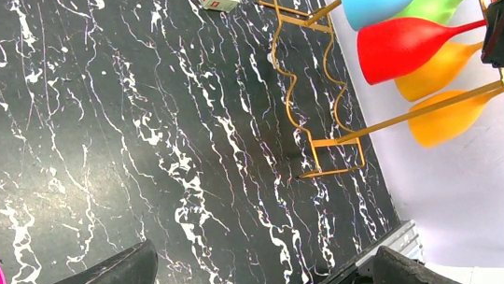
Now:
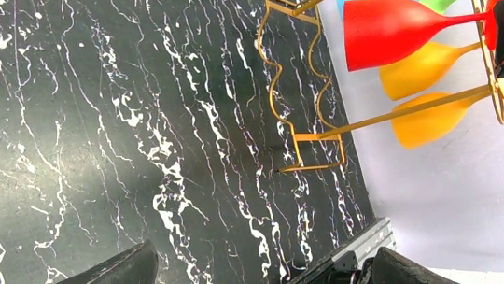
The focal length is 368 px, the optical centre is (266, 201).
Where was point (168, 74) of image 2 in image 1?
[185, 93]
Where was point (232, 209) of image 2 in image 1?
[252, 219]
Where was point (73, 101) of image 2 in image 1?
[97, 125]
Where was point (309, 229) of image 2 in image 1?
[330, 235]
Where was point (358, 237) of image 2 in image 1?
[382, 241]
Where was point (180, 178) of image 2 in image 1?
[200, 191]
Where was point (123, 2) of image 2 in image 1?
[140, 29]
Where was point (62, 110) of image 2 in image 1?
[88, 134]
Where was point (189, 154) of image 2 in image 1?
[208, 168]
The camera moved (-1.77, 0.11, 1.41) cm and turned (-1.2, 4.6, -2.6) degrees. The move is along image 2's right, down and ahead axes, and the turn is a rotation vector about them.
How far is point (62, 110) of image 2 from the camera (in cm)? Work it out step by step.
In image 1: (88, 134)
Lens distortion: small
Without the rotation = (88, 134) rotated by (1.2, -4.6, 2.6) degrees = (53, 114)
Shift in x = 53 - 62 = -9 px, too small to triangulate
Depth by eye ≈ 40.5 cm
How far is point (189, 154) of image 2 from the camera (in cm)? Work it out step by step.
In image 1: (208, 168)
Lens distortion: small
Without the rotation = (208, 168) rotated by (1.2, -4.6, 2.6) degrees = (179, 156)
Shift in x = 179 - 189 = -10 px
Pixels from centre = 179 - 266 = -87 px
Depth = (focal length * move right - pixels from centre * move ahead) / shift = (368 * (-1.77) - (-87) * 1.41) / (-10) = (-651.36 - (-122.67)) / (-10) = -528.69 / (-10) = 52.9 cm
